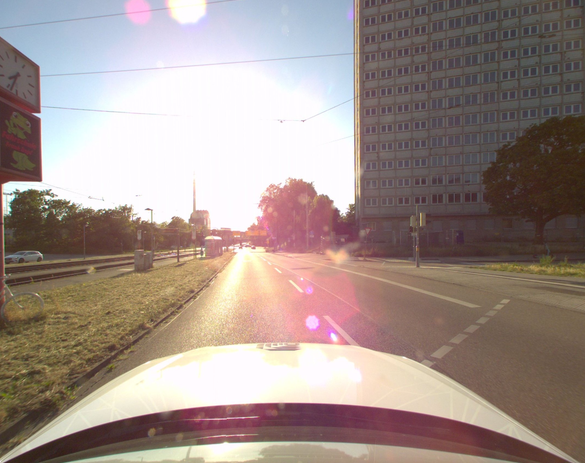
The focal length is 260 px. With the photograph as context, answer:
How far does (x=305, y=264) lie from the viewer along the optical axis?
19.4 m

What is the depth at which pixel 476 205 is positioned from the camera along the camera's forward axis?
39.0 m

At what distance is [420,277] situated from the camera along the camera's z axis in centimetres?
1058

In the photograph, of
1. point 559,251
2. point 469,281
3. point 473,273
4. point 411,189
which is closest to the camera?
point 469,281

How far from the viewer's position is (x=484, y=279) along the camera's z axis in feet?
31.9

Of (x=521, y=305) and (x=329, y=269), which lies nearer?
(x=521, y=305)

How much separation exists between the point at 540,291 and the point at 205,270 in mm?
14089

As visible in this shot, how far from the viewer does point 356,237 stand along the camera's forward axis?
152 ft

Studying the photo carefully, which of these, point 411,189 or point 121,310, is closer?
point 121,310

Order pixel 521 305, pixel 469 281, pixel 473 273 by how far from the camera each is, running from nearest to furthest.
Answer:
pixel 521 305
pixel 469 281
pixel 473 273

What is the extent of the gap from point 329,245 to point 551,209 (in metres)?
23.7

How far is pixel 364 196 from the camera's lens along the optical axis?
41.5 m

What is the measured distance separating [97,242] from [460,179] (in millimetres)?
76475

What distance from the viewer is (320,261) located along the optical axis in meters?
22.2

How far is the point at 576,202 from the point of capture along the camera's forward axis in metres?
20.0

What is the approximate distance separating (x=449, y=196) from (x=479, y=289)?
3650cm

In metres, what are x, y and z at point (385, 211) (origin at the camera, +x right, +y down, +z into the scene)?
(13.74, -2.81, 40.98)

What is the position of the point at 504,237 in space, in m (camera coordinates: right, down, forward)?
(28.35, 0.82, 37.75)

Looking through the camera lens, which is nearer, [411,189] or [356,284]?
[356,284]

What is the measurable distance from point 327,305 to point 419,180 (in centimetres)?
3936

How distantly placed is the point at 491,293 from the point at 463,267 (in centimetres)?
833

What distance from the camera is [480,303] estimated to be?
6364 millimetres

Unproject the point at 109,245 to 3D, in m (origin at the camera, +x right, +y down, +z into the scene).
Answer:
(-46.67, 3.48, 64.11)
